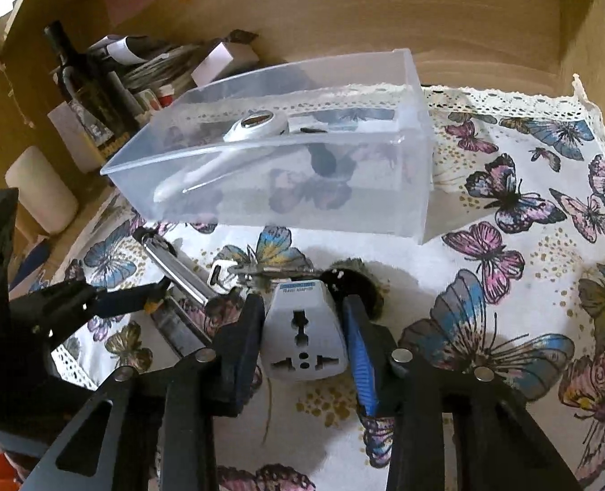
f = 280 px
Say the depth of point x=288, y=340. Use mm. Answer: 100 millimetres or so.
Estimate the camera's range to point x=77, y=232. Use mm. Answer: Roughly 319 millimetres.
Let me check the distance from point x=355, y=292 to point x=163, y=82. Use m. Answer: It comes to 0.364 metres.
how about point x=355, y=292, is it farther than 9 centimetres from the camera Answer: Yes.
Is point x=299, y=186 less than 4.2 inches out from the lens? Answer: No.
